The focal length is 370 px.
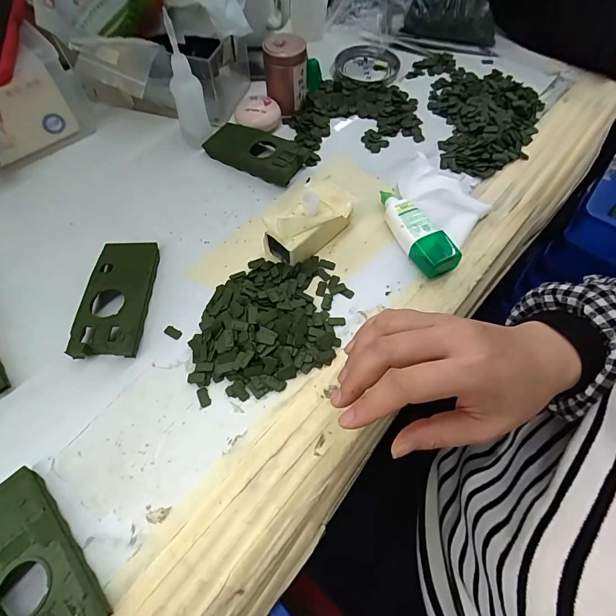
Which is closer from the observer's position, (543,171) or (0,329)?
(0,329)

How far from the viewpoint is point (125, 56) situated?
1.169 ft

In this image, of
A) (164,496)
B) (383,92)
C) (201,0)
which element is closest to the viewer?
(164,496)

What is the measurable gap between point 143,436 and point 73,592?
0.086 meters

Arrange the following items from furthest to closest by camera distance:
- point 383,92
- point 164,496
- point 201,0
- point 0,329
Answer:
point 383,92
point 201,0
point 0,329
point 164,496

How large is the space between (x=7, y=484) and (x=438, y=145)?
0.466 m

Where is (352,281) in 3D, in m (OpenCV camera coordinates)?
(0.037, -0.022, 0.312)

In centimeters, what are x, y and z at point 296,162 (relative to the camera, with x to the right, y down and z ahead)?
(-1.1, -14.2, 36.2)

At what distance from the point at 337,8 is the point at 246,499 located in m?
0.605

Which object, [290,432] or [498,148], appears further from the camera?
[498,148]

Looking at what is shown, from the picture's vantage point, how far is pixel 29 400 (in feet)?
0.871

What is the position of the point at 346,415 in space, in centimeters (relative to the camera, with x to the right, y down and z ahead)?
(2.2, 6.3, 21.5)

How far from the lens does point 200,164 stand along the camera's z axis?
15.14 inches

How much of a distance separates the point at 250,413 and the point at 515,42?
24.12 inches

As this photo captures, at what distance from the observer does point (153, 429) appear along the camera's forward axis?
256 mm

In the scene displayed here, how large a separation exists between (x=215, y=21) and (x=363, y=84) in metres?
0.176

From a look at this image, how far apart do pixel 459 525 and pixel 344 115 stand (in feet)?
1.387

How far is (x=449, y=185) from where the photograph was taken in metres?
0.348

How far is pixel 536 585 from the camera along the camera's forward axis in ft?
0.577

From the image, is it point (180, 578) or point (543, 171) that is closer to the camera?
point (180, 578)

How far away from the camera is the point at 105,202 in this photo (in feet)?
1.177

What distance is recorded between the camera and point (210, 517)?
22.4 cm

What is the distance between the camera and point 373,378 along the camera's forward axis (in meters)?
0.214
